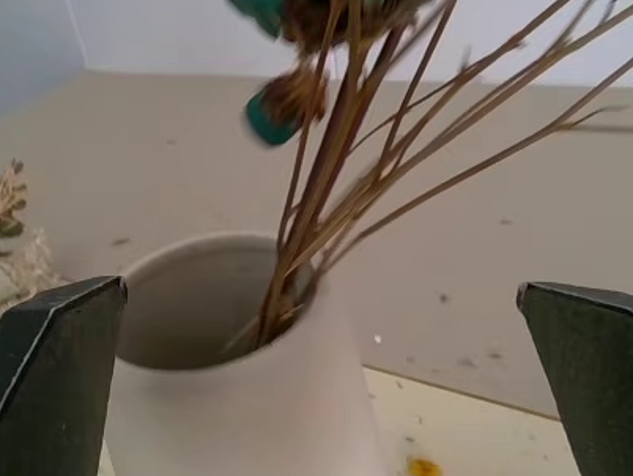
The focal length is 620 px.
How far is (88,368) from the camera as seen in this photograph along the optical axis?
0.082m

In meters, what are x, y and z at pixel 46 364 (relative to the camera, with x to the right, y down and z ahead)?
(-0.031, 0.014, 0.068)

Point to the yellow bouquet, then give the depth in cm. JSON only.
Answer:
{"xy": [359, 96], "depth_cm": 11.0}

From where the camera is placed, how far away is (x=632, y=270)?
0.366 metres

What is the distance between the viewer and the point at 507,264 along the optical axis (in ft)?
1.258

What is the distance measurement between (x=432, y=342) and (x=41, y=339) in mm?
281

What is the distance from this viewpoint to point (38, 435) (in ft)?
0.212

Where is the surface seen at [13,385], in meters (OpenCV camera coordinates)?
(-0.031, 0.015, 0.062)

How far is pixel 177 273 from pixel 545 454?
186 mm

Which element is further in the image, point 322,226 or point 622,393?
point 322,226

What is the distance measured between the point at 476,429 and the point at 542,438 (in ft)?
0.089

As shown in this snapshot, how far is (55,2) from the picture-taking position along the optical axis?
2.717 feet

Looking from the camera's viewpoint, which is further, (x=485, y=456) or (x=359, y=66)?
(x=485, y=456)

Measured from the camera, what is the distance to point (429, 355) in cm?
32.3

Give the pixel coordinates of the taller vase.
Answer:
[235, 412]

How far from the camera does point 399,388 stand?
0.305 m

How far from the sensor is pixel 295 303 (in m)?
0.152

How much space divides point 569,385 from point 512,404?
0.213 m
